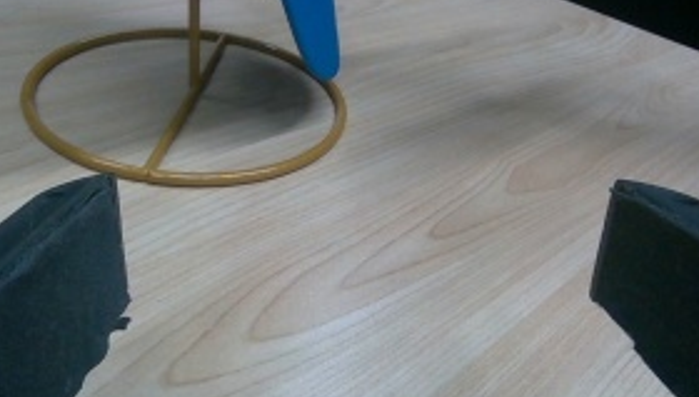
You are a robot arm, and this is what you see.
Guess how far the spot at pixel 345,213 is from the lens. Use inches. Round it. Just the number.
9
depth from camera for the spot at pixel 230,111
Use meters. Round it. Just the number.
0.27
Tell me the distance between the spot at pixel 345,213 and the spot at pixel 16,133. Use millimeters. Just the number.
147
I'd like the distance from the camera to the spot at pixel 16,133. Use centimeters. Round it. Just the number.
22
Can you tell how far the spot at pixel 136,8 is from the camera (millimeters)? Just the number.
359
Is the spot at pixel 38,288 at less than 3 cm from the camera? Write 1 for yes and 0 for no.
0
